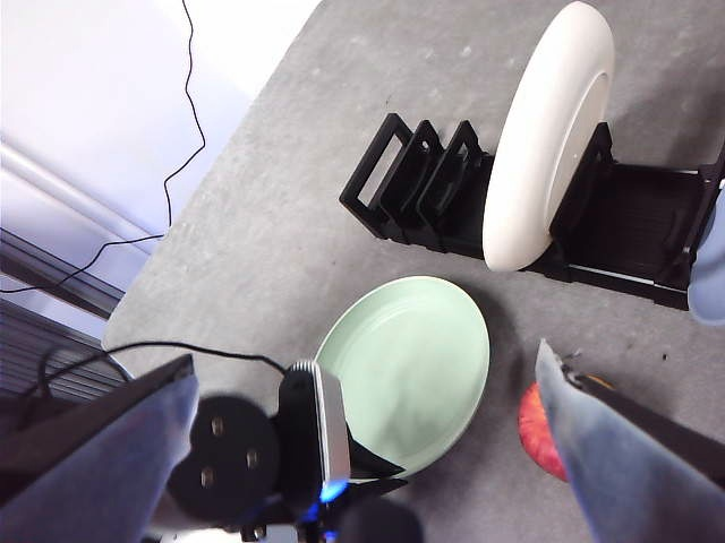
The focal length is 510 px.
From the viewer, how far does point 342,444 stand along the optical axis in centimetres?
27.8

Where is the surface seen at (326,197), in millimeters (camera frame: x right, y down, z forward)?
(-60, -98, 687)

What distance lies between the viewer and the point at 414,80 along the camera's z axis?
0.706 meters

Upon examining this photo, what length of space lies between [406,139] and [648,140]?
247 mm

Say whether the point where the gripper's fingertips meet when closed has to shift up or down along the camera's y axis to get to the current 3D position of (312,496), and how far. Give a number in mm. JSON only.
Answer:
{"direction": "down", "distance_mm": 90}

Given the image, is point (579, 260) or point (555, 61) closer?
point (555, 61)

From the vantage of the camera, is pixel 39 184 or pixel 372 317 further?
pixel 39 184

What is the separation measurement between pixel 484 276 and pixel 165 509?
0.344m

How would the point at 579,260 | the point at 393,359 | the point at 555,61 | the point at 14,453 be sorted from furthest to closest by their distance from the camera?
the point at 393,359, the point at 579,260, the point at 555,61, the point at 14,453

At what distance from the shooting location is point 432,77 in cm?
68.7

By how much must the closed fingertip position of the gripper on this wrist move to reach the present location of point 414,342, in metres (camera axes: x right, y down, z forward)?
(0.041, 0.044, 0.358)

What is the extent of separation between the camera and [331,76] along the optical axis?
0.836m

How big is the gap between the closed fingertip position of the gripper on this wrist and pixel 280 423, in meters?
0.175

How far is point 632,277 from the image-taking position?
392 millimetres

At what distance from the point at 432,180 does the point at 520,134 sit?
185 mm

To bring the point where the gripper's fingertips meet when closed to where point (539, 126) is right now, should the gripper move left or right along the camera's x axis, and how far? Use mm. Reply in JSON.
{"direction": "right", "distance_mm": 101}

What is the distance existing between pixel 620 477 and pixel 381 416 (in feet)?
1.271

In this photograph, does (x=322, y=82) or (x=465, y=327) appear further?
(x=322, y=82)

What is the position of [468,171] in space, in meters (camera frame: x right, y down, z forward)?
(0.102, -0.104, 0.539)

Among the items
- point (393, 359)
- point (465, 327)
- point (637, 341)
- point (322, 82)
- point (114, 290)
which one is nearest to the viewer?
point (637, 341)

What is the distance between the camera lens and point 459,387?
0.439 meters

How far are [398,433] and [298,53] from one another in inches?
29.58

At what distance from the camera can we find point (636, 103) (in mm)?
489

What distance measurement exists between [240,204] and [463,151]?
39.5 cm

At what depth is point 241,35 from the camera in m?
1.083

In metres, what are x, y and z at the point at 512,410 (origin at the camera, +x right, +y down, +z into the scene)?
(0.114, 0.113, 0.413)

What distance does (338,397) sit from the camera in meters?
0.293
